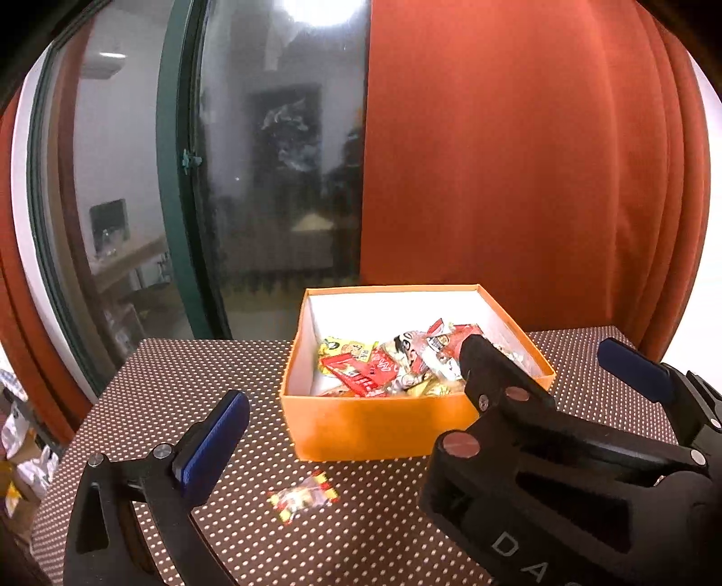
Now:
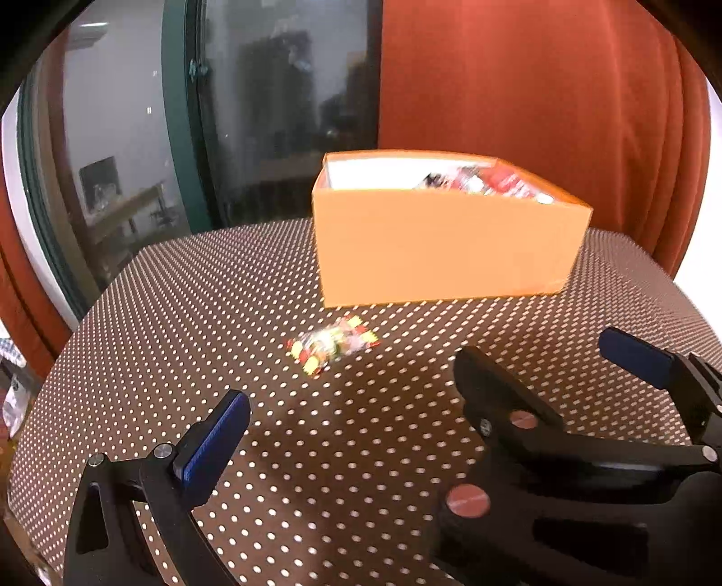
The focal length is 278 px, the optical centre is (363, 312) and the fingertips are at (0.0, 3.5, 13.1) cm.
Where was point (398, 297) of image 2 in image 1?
[359, 456]
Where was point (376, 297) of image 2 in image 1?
[340, 456]
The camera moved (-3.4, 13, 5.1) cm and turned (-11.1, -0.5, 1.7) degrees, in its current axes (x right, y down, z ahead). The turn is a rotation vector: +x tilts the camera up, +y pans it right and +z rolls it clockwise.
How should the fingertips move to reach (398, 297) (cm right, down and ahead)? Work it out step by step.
Match in image 1: (359, 456)
Lens distortion: too large to triangulate
Estimated depth: about 28.9 cm
Right of the camera = (x - centre x) * depth / focal length = (398 - 363) * 28.9 / 278 = 3.6 cm
Down from the camera = (y - centre y) * depth / focal length = (297 - 312) * 28.9 / 278 = -1.6 cm
From the fingertips = (right, down, depth) - fingertips = (3.6, -1.6, 28.9) - (0.0, 3.5, 13.1) = (3.6, -5.1, 15.8) cm
Between the fingers? no
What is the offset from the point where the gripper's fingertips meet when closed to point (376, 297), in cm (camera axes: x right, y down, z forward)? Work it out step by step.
Match in image 1: (340, 456)
Lens distortion: too large to triangulate
Estimated depth: about 28.7 cm
Right of the camera = (x - centre x) * depth / focal length = (376 - 363) * 28.7 / 278 = 1.3 cm
Down from the camera = (y - centre y) * depth / focal length = (297 - 312) * 28.7 / 278 = -1.5 cm
From the fingertips = (right, down, depth) - fingertips = (1.3, -1.5, 28.7) - (0.0, 3.5, 13.1) = (1.3, -5.0, 15.6) cm
Between the fingers? no
